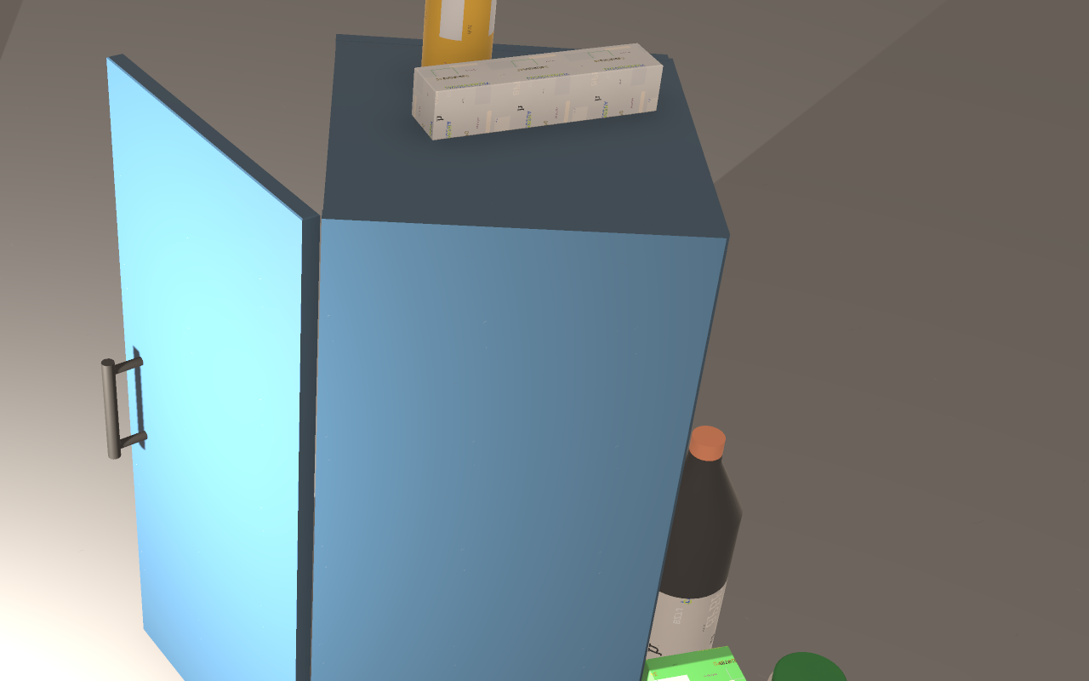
> Need depth of the box near (534,90) from the camera.
About 3.7 ft.
> Which is the far one, the spot at pixel (703,71) or the spot at pixel (651,98)?
The spot at pixel (703,71).
> How far does the spot at pixel (134,231) lie from the point of view of this shot?
About 4.1 ft.
> Need to know how much deeper the spot at pixel (818,521) is than the spot at pixel (442,56).
About 2.0 ft.
> distance camera the spot at pixel (756,133)
About 8.4 ft.
> what depth is the spot at pixel (201,620) at
About 4.6 ft.
